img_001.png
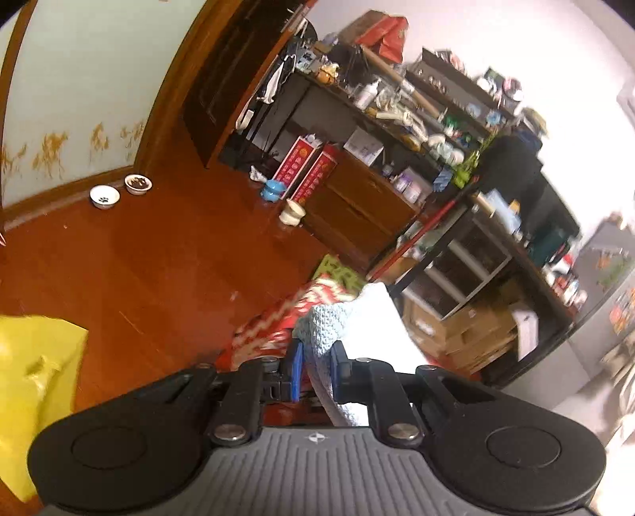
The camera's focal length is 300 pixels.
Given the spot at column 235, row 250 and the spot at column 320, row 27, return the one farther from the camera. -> The spot at column 320, row 27
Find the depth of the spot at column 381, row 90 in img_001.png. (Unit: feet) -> About 4.4 ft
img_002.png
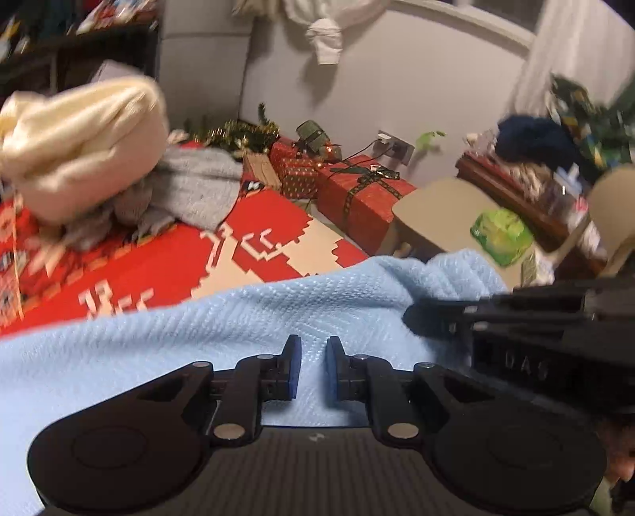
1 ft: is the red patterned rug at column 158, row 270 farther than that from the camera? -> No
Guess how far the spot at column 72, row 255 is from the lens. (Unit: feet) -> About 0.6 ft
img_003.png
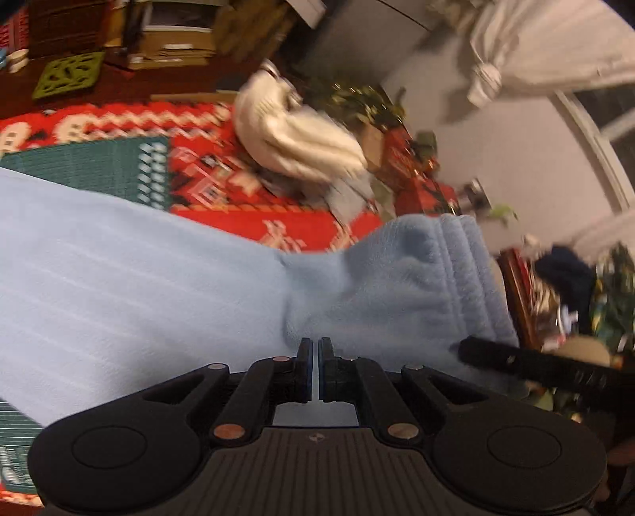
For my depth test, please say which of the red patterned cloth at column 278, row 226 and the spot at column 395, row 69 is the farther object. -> The spot at column 395, row 69
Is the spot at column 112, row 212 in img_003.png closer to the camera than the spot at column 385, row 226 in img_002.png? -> Yes
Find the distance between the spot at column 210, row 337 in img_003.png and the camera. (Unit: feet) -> About 1.0 ft
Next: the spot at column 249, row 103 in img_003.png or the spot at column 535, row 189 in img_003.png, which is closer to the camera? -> The spot at column 249, row 103 in img_003.png
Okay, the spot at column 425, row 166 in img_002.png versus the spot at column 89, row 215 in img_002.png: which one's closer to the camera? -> The spot at column 89, row 215 in img_002.png
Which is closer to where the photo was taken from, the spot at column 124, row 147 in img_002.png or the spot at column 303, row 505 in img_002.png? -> The spot at column 303, row 505 in img_002.png
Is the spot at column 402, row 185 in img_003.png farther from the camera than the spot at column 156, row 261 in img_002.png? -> Yes
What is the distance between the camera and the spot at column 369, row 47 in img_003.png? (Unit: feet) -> About 4.1 ft
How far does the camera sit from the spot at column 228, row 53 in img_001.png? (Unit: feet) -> About 4.6 ft
